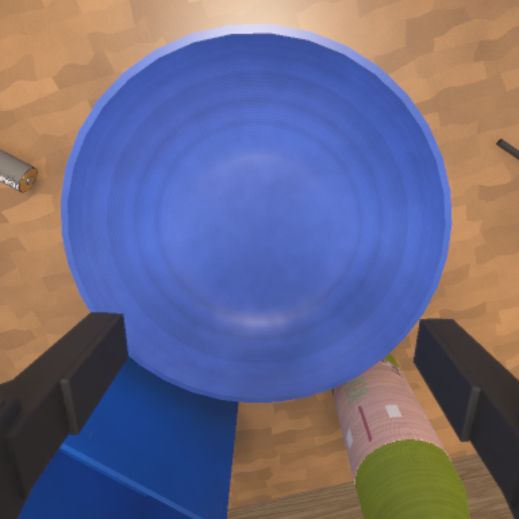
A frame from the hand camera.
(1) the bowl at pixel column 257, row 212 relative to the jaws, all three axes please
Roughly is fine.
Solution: 1 centimetre left, 1 centimetre up and 11 centimetres forward, gripper frame.
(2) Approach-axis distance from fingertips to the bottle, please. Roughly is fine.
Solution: 4 centimetres in the pointing direction.
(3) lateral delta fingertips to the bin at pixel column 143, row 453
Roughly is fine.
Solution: It's 6 centimetres left.
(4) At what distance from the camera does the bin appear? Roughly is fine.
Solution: The bin sits about 17 centimetres away.
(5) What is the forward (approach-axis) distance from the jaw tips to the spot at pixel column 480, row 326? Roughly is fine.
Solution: About 12 centimetres along the axis.
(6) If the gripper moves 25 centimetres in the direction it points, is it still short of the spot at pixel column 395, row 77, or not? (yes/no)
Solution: No
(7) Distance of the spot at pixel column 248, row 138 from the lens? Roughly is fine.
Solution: It's about 19 centimetres away.
